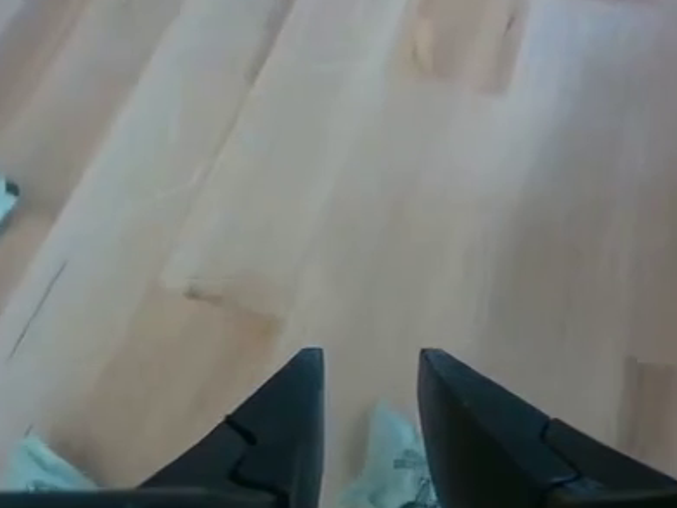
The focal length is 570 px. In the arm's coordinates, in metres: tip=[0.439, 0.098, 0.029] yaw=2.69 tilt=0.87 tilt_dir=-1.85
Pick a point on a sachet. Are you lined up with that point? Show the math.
Sachet: pixel (388, 474)
Going straight down, the gripper lands at: (397, 422)
Gap right in the picture ≈ -0.002 m
Gap up in the picture ≈ -0.012 m
Picture right, in the arm's axes = (cos(yaw), sin(yaw)) = (cos(2.69), sin(2.69)) = (-0.900, 0.436)
Picture up, in the arm's axes = (-sin(yaw), cos(yaw)) = (-0.436, -0.900)
Move = gap right × picture right + gap up × picture up = -0.002 × (-0.900, 0.436) + (-0.012) × (-0.436, -0.900) = (0.007, 0.010) m
New position = tip + move = (0.439, 0.098) + (0.007, 0.010) = (0.446, 0.108) m
Length of the move = √(0.007² + 0.010²) = 0.012 m
Lined up (within 0.02 m)? 0.012 < 0.02, so yes
